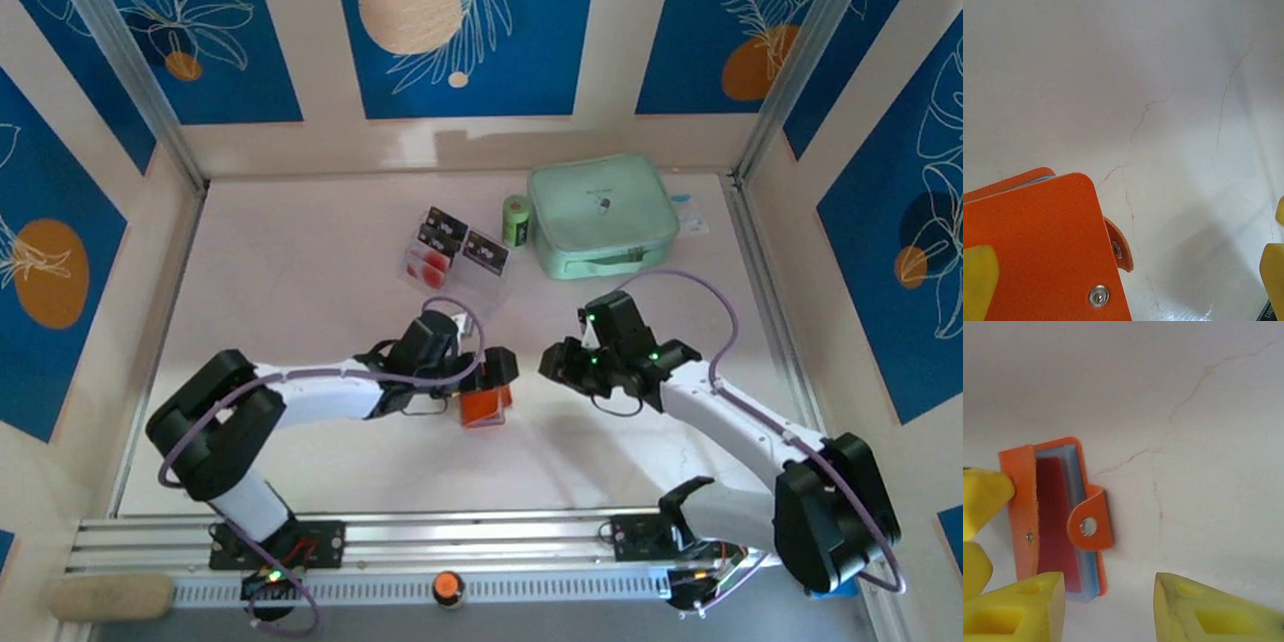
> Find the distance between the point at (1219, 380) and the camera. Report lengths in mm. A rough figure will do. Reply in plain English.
About 149 millimeters.
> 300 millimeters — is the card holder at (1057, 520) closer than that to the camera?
yes
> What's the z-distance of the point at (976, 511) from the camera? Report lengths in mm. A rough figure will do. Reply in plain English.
It's roughly 208 millimeters from the lens.
